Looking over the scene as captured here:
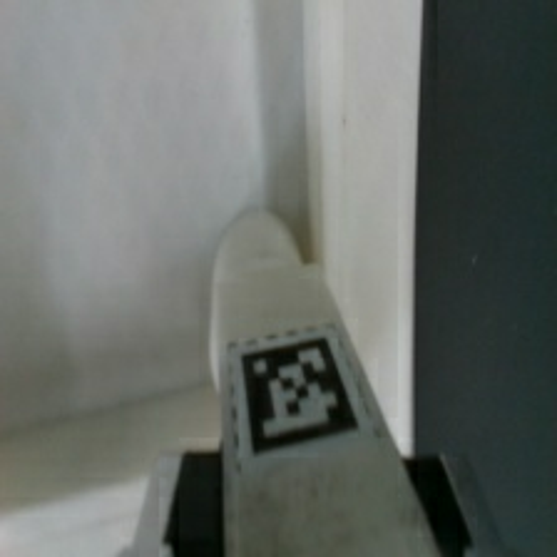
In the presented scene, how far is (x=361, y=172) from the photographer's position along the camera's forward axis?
0.110 m

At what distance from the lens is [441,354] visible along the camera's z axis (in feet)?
0.524

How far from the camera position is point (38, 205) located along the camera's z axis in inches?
4.94

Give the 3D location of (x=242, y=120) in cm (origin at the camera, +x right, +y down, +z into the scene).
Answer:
(-1.3, -2.8, 12.7)

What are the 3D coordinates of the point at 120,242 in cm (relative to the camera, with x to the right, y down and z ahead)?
(-5.4, -0.6, 13.1)

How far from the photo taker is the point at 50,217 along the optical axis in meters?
0.127

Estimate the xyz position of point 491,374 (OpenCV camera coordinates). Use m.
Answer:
(0.087, 0.024, 0.165)

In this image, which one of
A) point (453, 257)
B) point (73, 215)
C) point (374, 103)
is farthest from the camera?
point (453, 257)

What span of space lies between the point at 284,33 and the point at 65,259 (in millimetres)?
83

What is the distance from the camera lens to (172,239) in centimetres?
13.3

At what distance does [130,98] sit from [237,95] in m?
0.033

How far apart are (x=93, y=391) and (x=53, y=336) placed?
17 mm

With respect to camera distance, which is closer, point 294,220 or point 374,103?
point 374,103

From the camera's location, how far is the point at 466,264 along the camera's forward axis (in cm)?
15.3

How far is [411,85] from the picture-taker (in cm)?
10.6

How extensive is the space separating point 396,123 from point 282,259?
4.0cm

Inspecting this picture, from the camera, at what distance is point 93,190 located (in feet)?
0.415

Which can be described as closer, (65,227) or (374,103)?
(374,103)

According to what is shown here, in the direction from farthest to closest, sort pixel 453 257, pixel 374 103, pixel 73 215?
pixel 453 257, pixel 73 215, pixel 374 103

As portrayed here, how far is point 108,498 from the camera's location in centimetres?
12.4

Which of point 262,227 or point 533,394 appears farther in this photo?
point 533,394

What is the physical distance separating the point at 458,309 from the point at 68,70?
14.6 cm

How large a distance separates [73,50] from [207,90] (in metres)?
0.039
